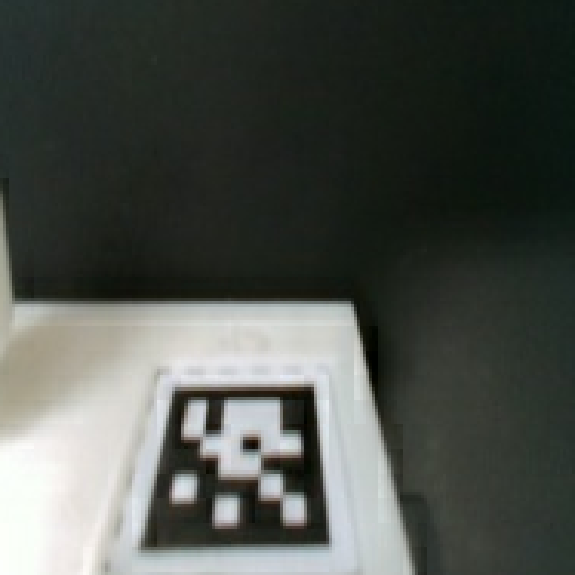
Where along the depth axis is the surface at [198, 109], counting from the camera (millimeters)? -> 93
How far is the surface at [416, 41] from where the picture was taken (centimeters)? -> 9.1
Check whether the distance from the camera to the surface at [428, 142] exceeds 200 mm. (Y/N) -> N
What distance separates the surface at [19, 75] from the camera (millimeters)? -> 91
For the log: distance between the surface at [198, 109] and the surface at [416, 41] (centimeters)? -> 4.2
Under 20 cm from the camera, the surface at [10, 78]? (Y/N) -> Y
